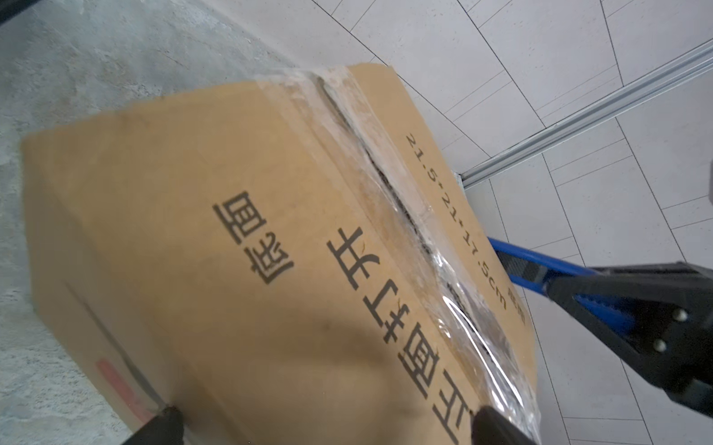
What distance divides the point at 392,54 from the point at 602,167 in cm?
50.6

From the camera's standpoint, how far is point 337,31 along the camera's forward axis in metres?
0.468

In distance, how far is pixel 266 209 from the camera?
96mm

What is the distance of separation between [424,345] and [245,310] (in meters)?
0.077

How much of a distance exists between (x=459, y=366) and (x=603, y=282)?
0.488ft

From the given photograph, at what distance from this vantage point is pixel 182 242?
0.074 meters

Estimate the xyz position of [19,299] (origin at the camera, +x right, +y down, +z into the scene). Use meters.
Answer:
(-0.209, 0.044, 0.162)

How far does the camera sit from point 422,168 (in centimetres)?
20.0

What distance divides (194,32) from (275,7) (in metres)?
0.126

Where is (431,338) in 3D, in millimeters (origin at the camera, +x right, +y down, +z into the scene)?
(31, 47, 128)

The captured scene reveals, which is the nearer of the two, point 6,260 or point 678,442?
point 6,260

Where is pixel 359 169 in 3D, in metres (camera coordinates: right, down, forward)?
(0.000, -0.022, 0.142)

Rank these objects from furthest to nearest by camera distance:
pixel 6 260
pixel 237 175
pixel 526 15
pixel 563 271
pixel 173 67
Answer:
pixel 526 15 > pixel 173 67 > pixel 563 271 > pixel 6 260 > pixel 237 175

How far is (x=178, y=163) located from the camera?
8.2 cm

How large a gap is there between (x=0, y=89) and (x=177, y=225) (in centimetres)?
25.3

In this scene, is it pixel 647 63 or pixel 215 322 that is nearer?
pixel 215 322

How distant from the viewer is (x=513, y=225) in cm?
78.3

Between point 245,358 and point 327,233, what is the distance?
0.049 metres

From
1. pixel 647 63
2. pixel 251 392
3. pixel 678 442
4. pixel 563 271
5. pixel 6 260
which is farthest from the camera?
pixel 647 63

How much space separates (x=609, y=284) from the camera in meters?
0.216

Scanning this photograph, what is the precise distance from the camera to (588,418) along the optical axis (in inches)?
24.29

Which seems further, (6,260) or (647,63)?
(647,63)

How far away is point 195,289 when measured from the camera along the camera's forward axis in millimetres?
72
